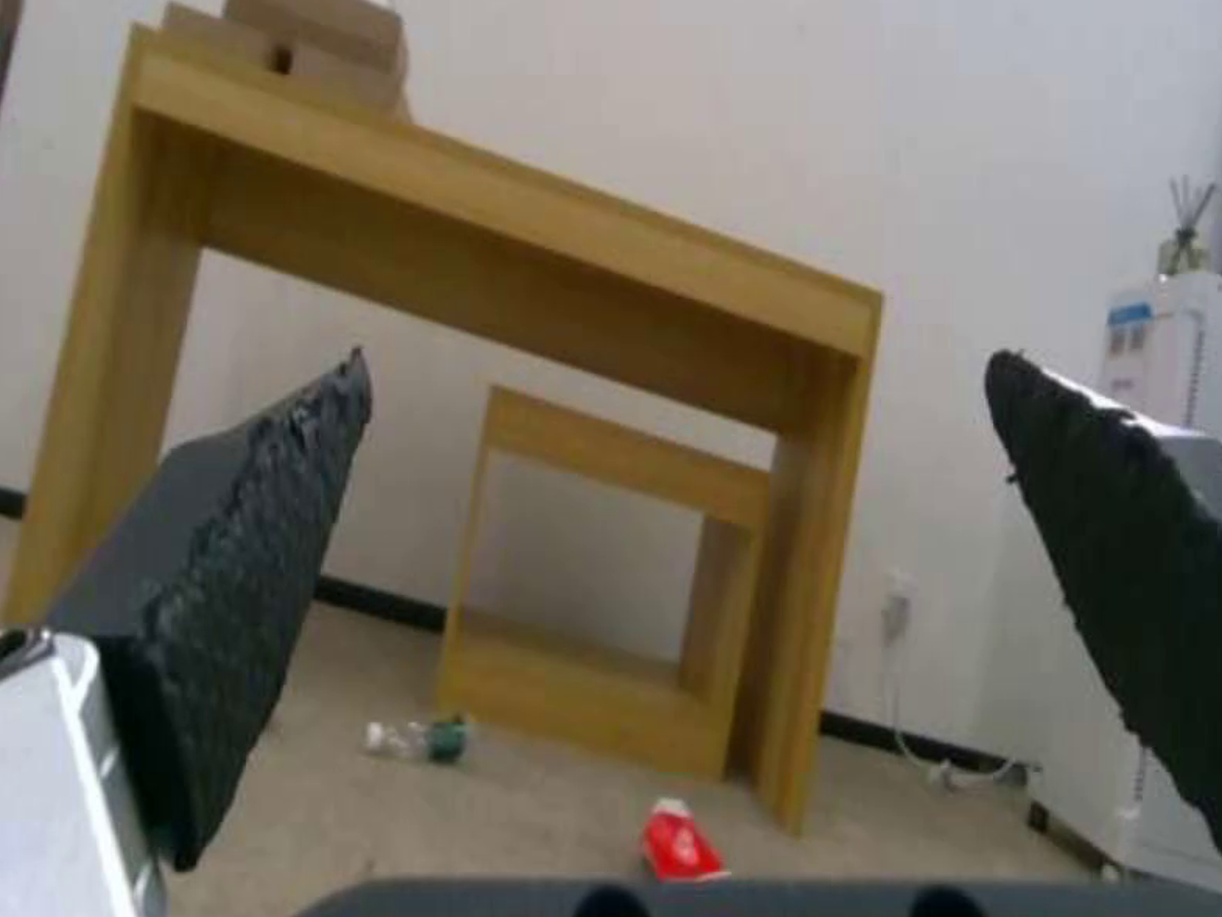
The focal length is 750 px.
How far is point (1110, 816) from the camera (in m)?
1.551
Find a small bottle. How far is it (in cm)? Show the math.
Location: (416, 738)
Opposite edges: (365, 741), (467, 741)
Span in the image = 467 - 365 = 102 px
Real span ≈ 15.5 cm
Depth = focal length × real span / span in the image = 750 × 15.5 / 102 = 114.0 cm
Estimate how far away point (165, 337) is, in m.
1.438
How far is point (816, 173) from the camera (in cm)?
200.0
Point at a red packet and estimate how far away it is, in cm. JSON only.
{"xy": [682, 841], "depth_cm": 105.9}
